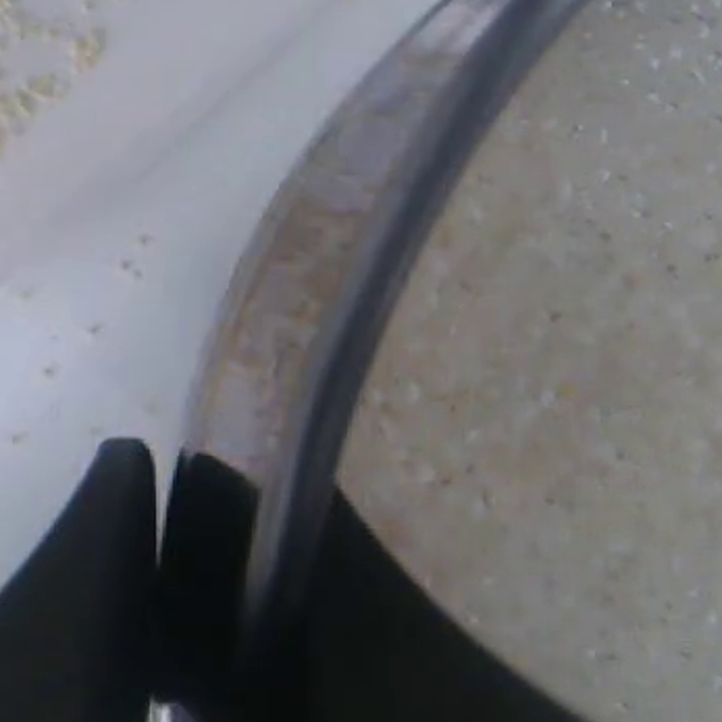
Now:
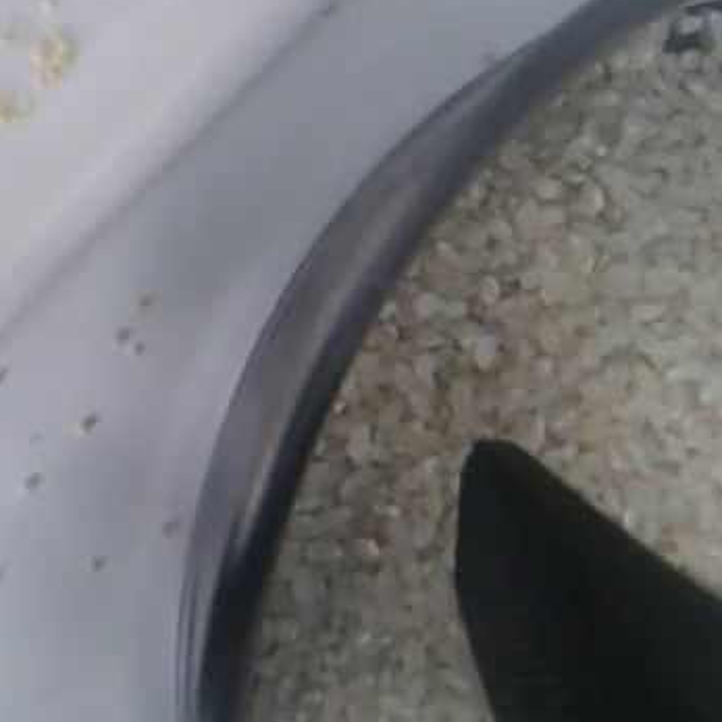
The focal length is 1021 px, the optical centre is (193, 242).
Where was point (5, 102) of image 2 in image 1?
[47, 84]
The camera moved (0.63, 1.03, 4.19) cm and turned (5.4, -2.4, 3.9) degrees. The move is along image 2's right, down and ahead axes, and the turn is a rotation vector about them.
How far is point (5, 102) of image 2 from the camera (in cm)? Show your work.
Match in image 1: (47, 84)
Lens distortion: small
Corrected for the turn = (47, 84) rotated by (-5.4, 2.4, -3.9) degrees = (85, 191)
Shift in y = 191 - 102 = 89 px
Pixels from centre = 191 - 242 = -51 px
Depth = (focal length * move down - pixels from centre * move ahead) / shift = (1021 * 1.03 - (-51) * 4.19) / 89 = (1051.63 - (-213.69)) / 89 = 1265.32 / 89 = 14.2 cm
